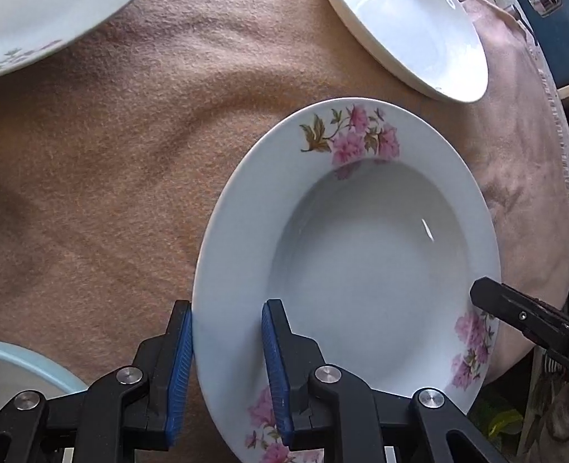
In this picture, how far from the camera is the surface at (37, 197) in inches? 4.7 in
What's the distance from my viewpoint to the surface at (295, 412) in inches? 2.8 in
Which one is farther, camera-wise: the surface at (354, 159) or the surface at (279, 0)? The surface at (279, 0)
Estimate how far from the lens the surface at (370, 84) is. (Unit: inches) 8.1 in
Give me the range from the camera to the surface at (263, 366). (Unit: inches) 5.0 in
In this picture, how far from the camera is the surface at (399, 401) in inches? 3.0 in
